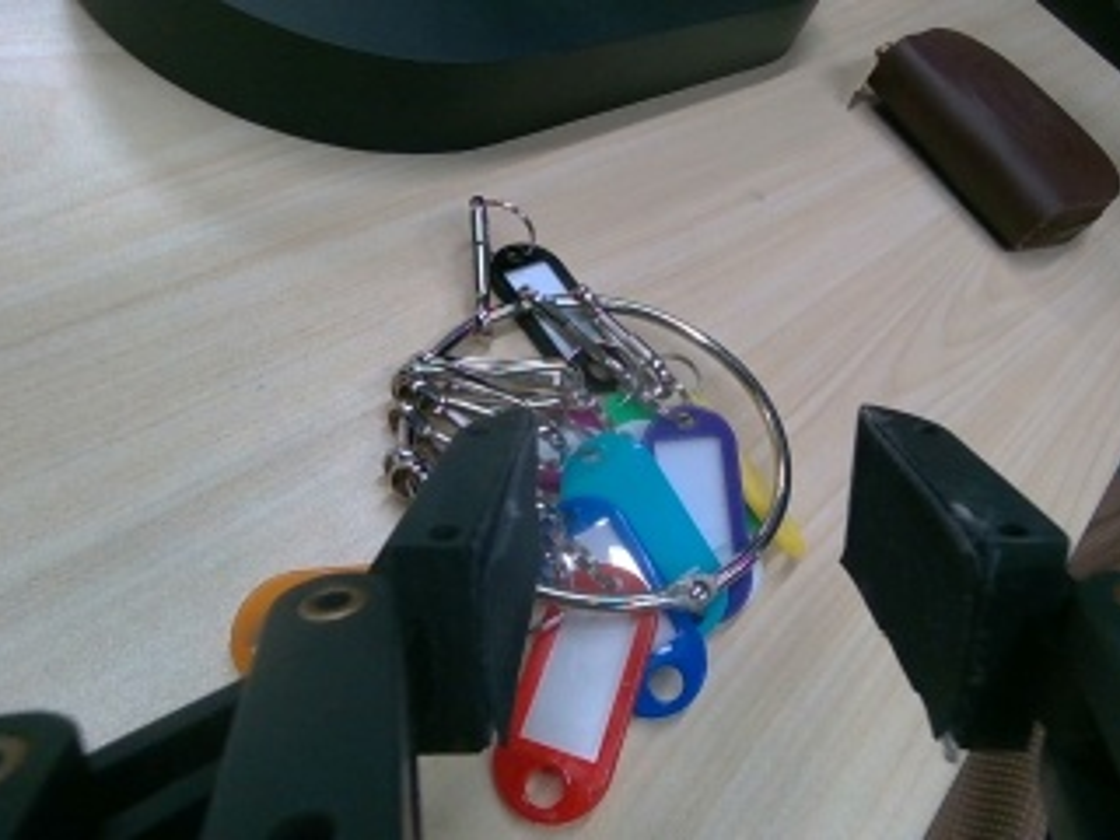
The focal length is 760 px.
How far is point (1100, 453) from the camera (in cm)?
25.7
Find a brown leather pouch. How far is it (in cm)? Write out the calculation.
Pixel: (1006, 148)
Edges: (900, 44), (1083, 227)
Size in the image = √((1083 − 900)² + (227 − 44)²) = 259 px
Real size ≈ 10.6 cm
Depth = focal length × real size ÷ size in the image = 760 × 10.6 ÷ 259 = 31.1 cm
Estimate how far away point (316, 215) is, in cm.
18.5
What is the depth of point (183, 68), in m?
0.184
